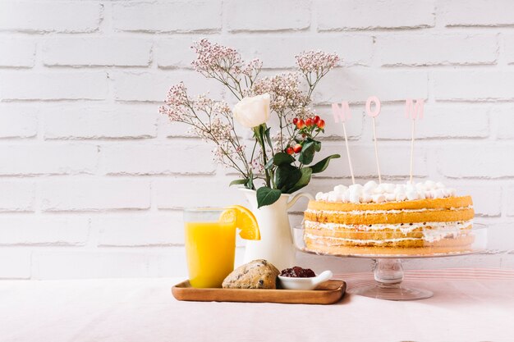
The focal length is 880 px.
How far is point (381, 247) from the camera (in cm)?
125.0
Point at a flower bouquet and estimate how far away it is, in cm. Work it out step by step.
Location: (253, 113)
Endpoints: (192, 62), (318, 172)
Span in the image = √((318 − 192)² + (172 − 62)²) = 167 px
Actual span ≈ 28.0 cm
Distance from the camera = focal length × actual span / span in the image = 880 × 28.0 / 167 = 147.5 cm
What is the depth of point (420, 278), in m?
1.46
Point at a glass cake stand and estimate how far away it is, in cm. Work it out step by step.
Location: (394, 259)
Endpoints: (299, 249), (484, 249)
Span in the image = 484 − 299 = 185 px
Actual span ≈ 28.1 cm
Distance from the camera = focal length × actual span / span in the image = 880 × 28.1 / 185 = 133.7 cm
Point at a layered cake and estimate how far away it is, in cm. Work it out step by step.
Location: (389, 220)
Endpoints: (304, 221), (471, 218)
Span in the image = √((471 − 304)² + (221 − 218)²) = 167 px
Actual span ≈ 24.2 cm
Distance from the camera = focal length × actual span / span in the image = 880 × 24.2 / 167 = 127.5 cm
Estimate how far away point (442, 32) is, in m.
1.54
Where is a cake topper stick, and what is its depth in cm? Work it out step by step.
Location: (374, 129)
Endpoints: (372, 96), (379, 182)
Span in the image = √((379 − 372)² + (182 − 96)²) = 86 px
Actual span ≈ 13.7 cm
Distance from the camera = focal length × actual span / span in the image = 880 × 13.7 / 86 = 140.2 cm
